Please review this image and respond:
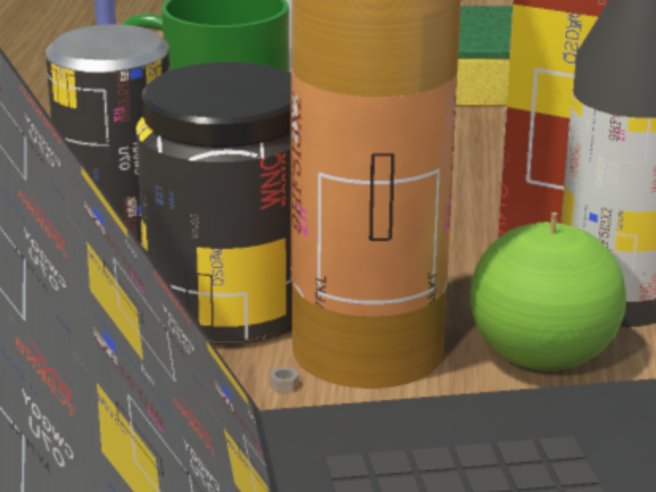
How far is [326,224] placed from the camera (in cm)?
72.0

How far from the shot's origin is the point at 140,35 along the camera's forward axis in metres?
0.841

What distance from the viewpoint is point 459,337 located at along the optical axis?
798mm

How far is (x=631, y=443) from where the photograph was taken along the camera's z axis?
27.26 inches

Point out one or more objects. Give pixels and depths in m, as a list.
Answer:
- jar [221, 194]: 0.744 m
- nut [285, 380]: 0.746 m
- bottle [639, 126]: 0.758 m

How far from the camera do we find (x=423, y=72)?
686mm

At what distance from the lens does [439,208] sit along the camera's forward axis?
2.383 ft

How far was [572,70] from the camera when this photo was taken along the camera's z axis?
0.836 m

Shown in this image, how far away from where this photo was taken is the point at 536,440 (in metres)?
0.694
